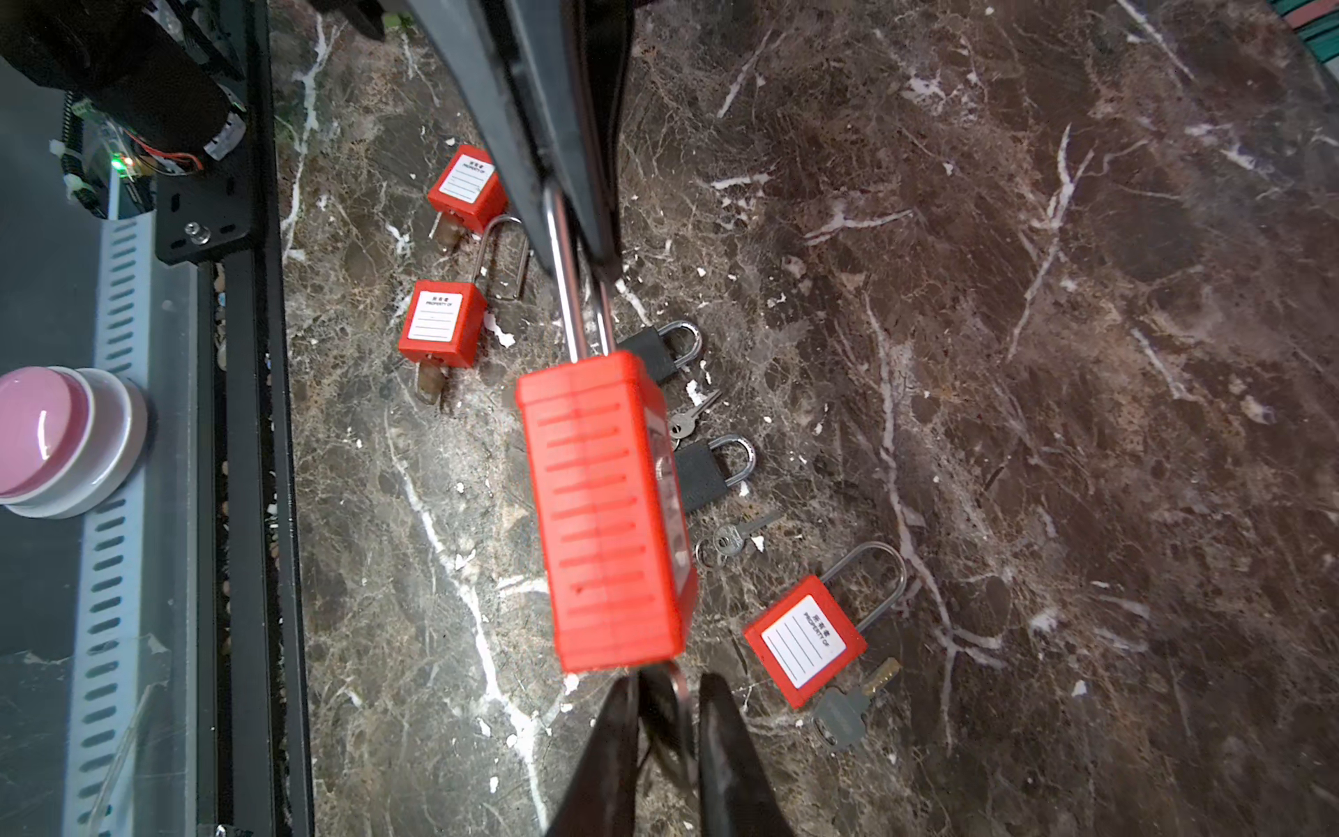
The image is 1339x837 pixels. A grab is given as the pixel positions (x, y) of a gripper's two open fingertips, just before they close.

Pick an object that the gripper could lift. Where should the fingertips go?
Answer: [[746, 682], [849, 591]]

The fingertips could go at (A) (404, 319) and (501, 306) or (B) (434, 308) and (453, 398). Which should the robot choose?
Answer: A

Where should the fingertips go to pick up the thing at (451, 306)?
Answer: [[390, 329], [504, 347]]

